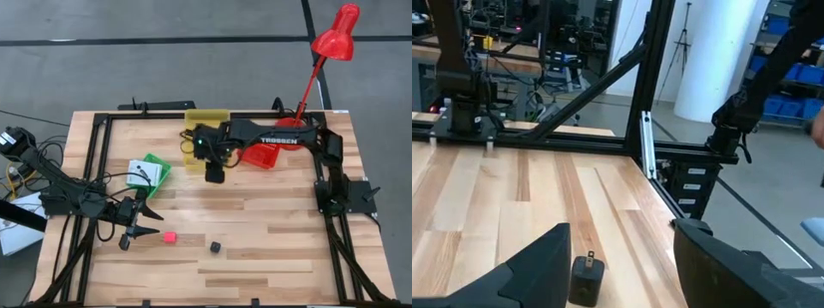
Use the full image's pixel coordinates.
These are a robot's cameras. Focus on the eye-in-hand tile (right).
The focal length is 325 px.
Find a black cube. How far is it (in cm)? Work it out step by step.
Location: (586, 281)
Edge pixels: (580, 305), (592, 250)
Span in the image = √((592 − 580)² + (305 − 250)²) = 56 px
Real span ≈ 5.7 cm
Depth = focal length × real span ÷ span in the image = 325 × 5.7 ÷ 56 = 33.1 cm
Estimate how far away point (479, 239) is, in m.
0.399
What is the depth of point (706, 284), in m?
0.081
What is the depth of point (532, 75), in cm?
184.5
